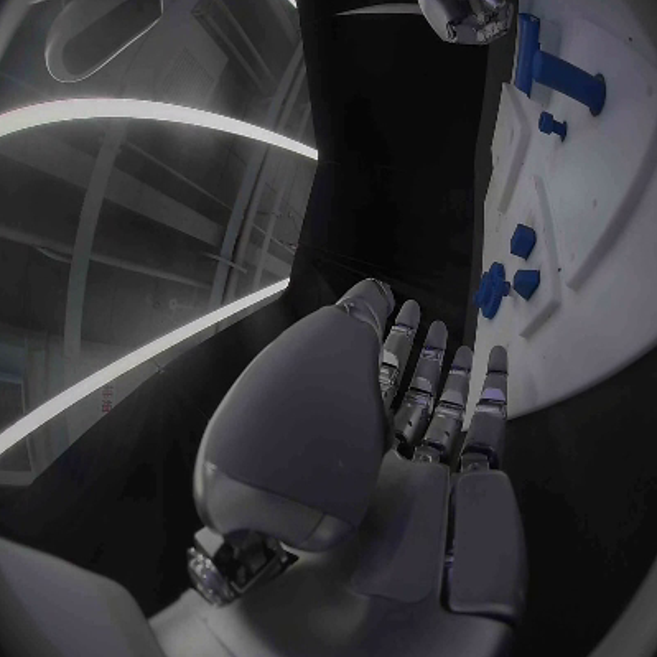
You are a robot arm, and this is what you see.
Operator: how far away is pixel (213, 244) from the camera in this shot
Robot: I'd estimate 227.8cm.
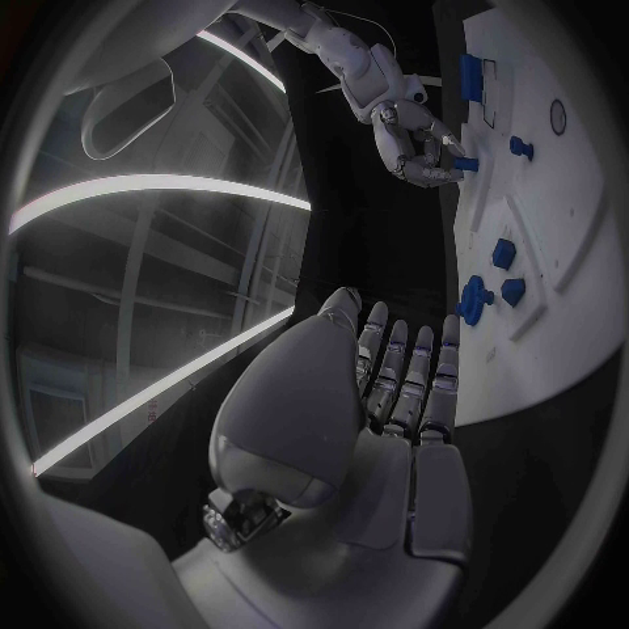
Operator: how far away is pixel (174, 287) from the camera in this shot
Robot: I'd estimate 171.9cm.
